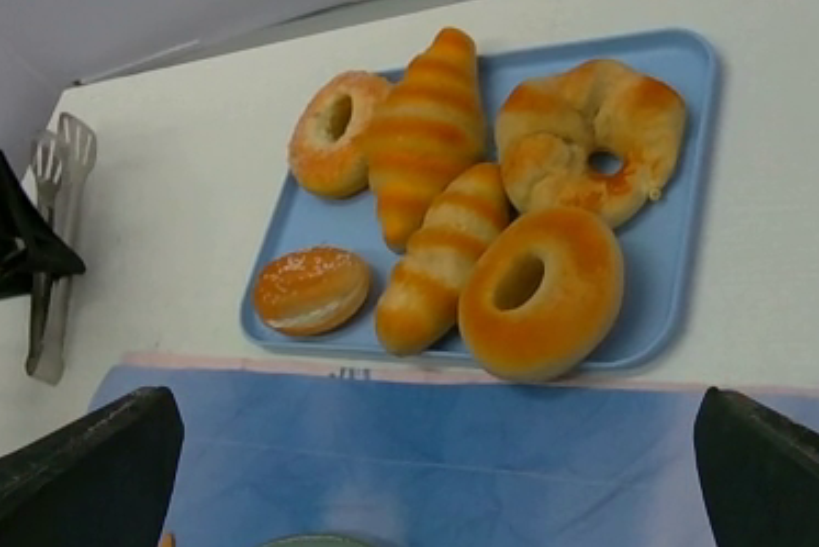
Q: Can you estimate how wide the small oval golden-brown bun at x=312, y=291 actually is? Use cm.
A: I'd estimate 7.6 cm.
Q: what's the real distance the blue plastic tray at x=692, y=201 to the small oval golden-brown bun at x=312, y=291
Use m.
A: The distance is about 0.231 m.
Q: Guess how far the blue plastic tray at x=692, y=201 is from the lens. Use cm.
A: The camera is 46.8 cm from the blue plastic tray at x=692, y=201.
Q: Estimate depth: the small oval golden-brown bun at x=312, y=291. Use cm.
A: Depth: 53.7 cm.
